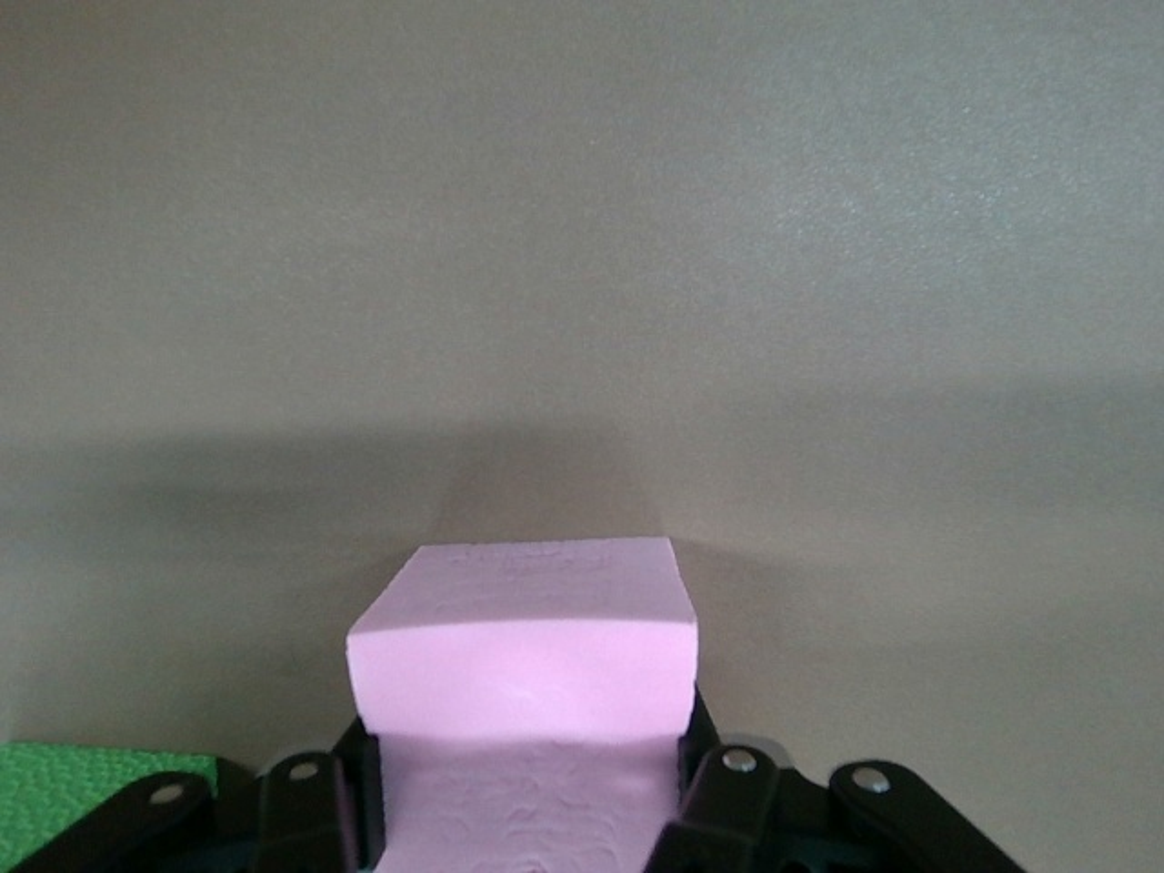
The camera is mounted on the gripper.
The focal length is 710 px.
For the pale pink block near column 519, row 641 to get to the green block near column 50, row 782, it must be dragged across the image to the left.
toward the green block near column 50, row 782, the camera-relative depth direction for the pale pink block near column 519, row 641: farther
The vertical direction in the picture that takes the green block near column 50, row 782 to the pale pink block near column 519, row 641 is up.
